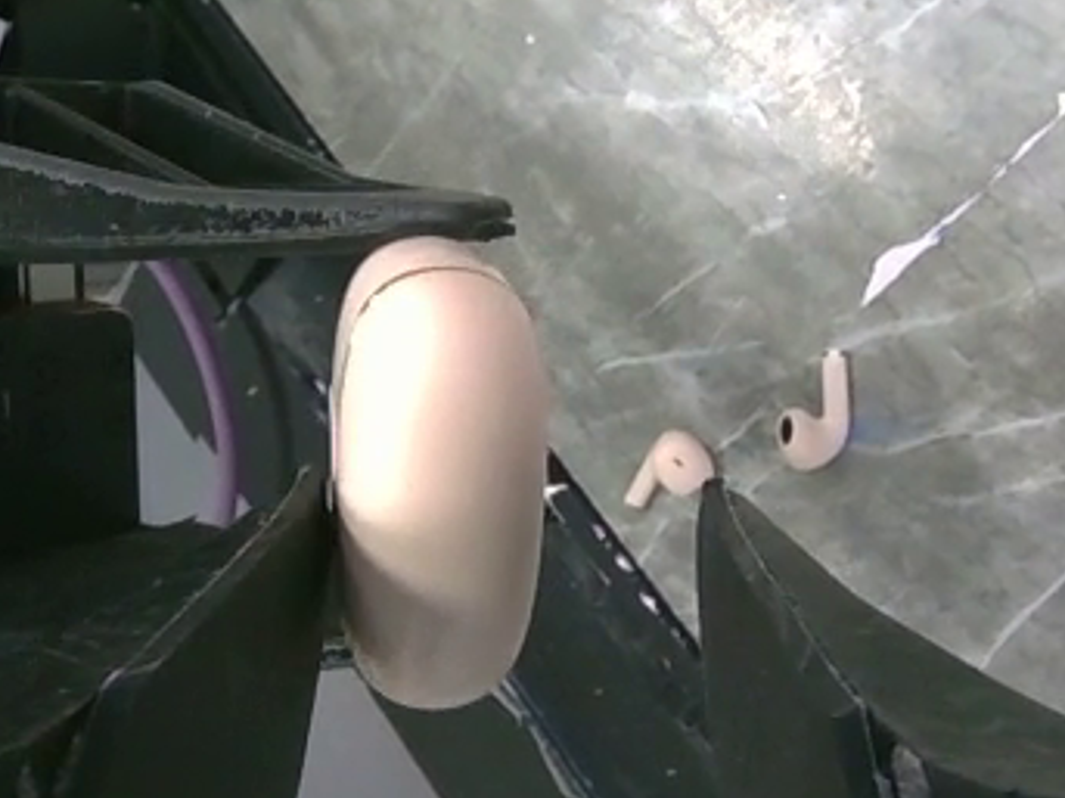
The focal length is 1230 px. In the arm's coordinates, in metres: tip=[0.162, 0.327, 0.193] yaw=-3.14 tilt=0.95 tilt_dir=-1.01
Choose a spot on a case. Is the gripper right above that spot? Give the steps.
Case: at (439, 464)
Where the gripper would land: (987, 370)
Offset right in the picture ≈ 0.005 m, ignoring height (the point only appears left of the landing spot because of the viewpoint)
Offset up in the picture ≈ 0.009 m, ignoring height (the point only appears below the landing spot because of the viewpoint)
Picture right, in the arm's axes = (cos(yaw), sin(yaw)) = (cos(-3.14), sin(-3.14)) = (-1.000, -0.002)
Picture up, in the arm's axes = (-sin(yaw), cos(yaw)) = (0.002, -1.000)
Move = offset right × picture right + offset up × picture up = 0.005 × (-1.000, -0.002) + 0.009 × (0.002, -1.000) = (-0.005, -0.009) m
Target = tip + move = (0.162, 0.327) + (-0.005, -0.009) = (0.157, 0.318) m
Distance to move = √((-0.005)² + (-0.009)²) = 0.010 m
Lined up (within 0.02 m)? 0.010 < 0.02, so yes
